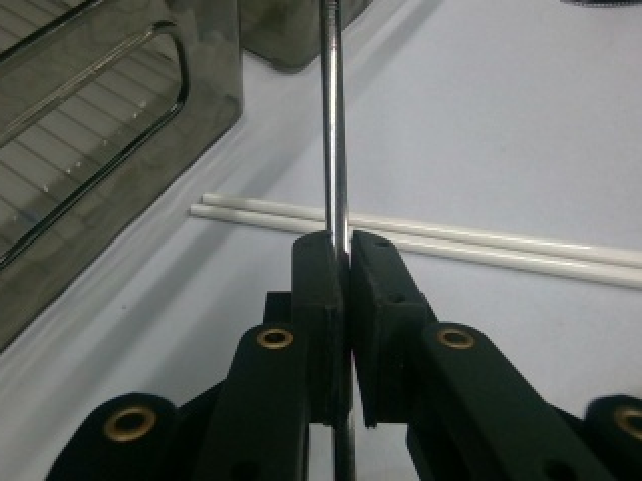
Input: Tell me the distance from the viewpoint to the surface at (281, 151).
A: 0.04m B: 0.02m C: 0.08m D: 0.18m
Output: D
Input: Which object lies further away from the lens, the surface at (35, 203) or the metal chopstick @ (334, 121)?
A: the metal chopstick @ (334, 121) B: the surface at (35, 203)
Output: B
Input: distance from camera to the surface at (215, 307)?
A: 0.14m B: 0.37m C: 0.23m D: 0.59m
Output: A
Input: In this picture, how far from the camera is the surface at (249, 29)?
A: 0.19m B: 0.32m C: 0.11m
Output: A
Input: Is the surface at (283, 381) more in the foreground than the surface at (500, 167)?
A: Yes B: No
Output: A
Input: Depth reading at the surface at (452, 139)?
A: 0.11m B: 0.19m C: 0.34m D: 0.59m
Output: B
